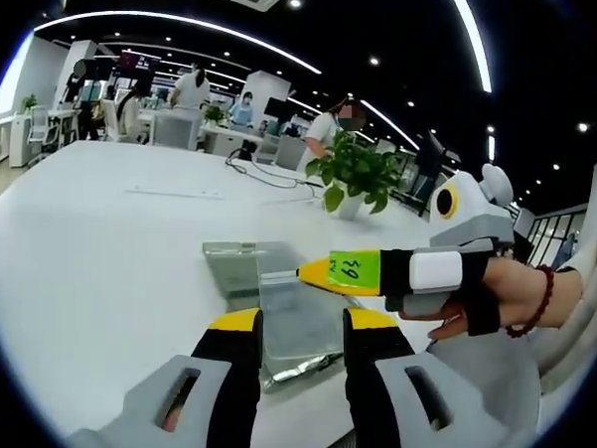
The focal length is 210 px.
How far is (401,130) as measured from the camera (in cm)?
504.0

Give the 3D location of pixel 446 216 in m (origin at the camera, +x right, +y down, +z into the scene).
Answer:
(0.123, -0.006, 0.143)

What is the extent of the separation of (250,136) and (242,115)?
100.4 centimetres

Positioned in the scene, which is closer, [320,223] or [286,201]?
[320,223]

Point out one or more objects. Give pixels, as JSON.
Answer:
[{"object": "box", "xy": [305, 322]}]

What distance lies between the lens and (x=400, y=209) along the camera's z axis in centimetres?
167.5

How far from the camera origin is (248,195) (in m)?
0.648

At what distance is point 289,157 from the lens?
240.0 centimetres

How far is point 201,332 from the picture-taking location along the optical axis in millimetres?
196

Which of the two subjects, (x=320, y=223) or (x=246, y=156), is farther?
(x=246, y=156)

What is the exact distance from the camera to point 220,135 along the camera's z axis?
2484 mm

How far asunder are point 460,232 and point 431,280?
67mm

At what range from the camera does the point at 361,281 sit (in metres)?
0.106

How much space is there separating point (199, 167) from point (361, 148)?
62.2 centimetres

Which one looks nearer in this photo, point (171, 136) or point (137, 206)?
point (137, 206)

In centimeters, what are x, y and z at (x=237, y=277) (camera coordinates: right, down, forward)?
(-8.1, 7.2, 26.7)

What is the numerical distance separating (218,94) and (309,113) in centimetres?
276.9

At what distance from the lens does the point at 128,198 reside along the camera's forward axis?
0.359 m
